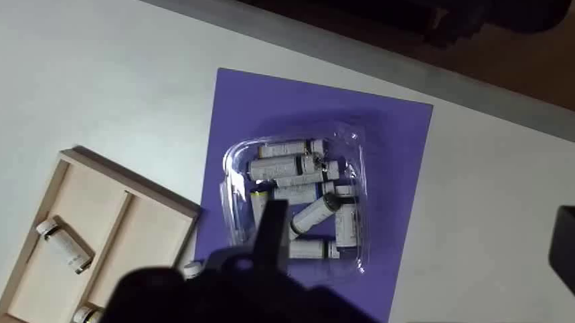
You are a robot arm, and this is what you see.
From the lens, the spot at pixel (157, 139) is about 61.8 centimeters away.
From the lens, the spot at pixel (520, 69) is about 142.1 centimeters away.
From the lens, the spot at pixel (212, 219) is about 62.6 centimeters away.
From the lens, the spot at pixel (151, 99) is about 61.1 centimeters away.
